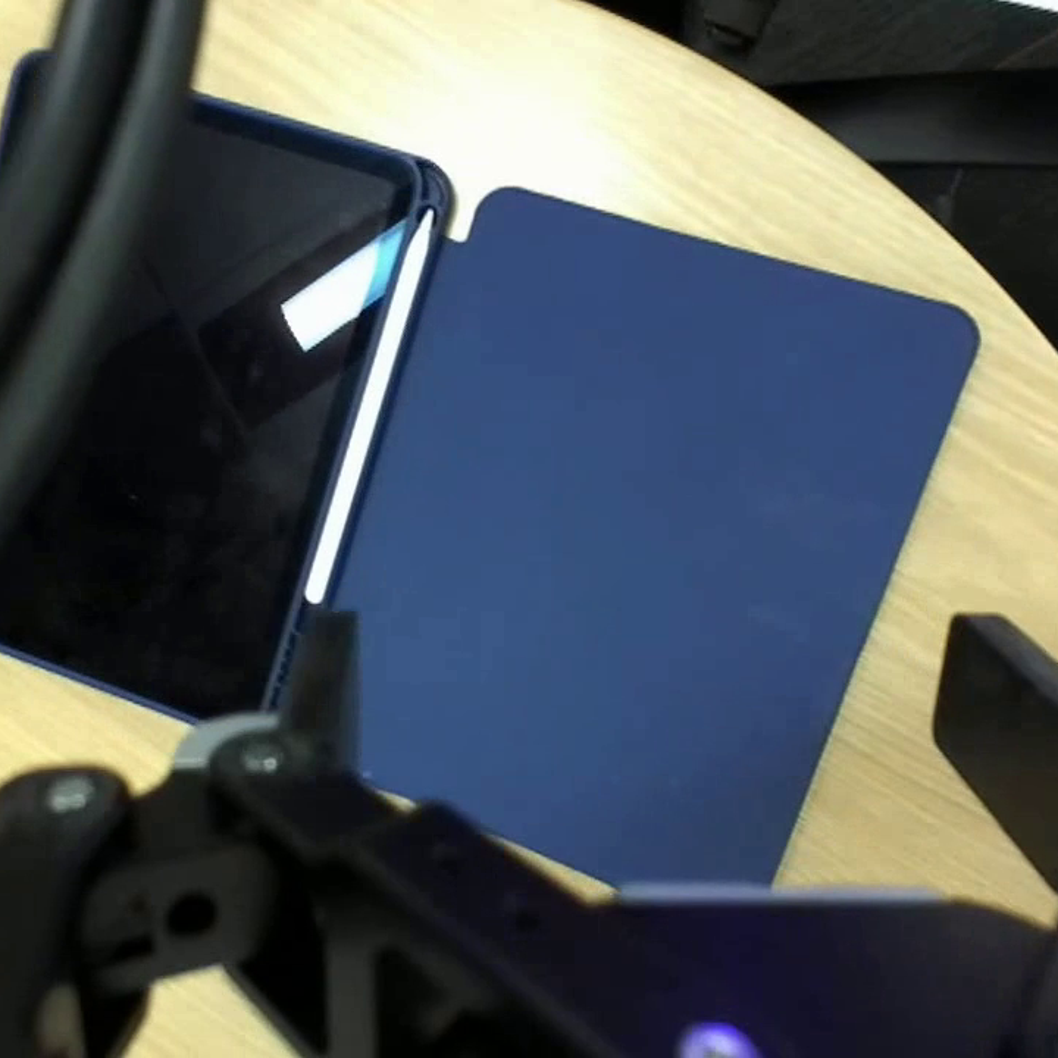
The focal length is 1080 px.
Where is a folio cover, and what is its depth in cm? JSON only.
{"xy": [672, 409], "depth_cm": 41.9}
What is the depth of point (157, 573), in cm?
46.1
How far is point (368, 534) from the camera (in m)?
0.446
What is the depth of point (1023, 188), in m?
1.113
